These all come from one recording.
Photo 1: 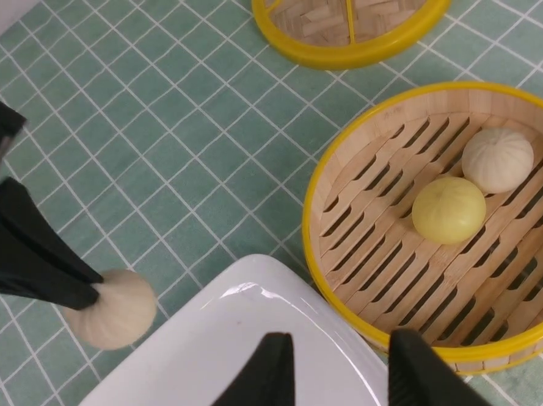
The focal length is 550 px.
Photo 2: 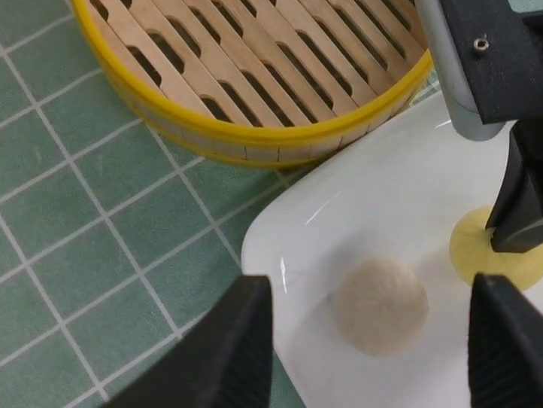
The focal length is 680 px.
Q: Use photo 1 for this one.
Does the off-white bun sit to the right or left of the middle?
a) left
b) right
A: b) right
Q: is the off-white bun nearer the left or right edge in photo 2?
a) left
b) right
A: b) right
